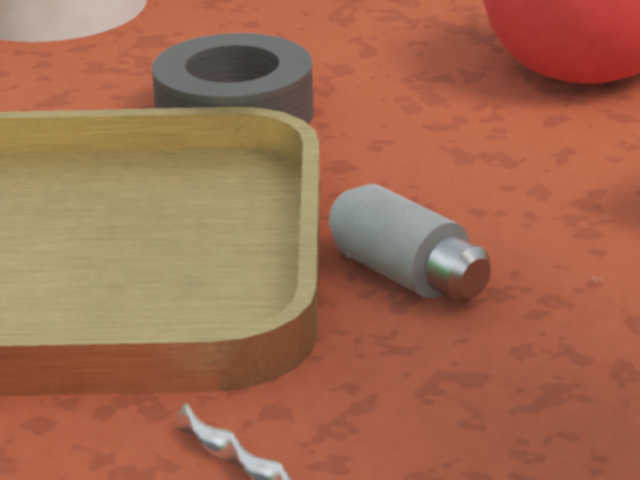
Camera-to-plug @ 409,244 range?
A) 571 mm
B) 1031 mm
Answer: A
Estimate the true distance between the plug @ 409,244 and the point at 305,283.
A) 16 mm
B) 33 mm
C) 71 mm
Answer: B
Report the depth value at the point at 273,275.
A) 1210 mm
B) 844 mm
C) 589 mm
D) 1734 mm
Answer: C
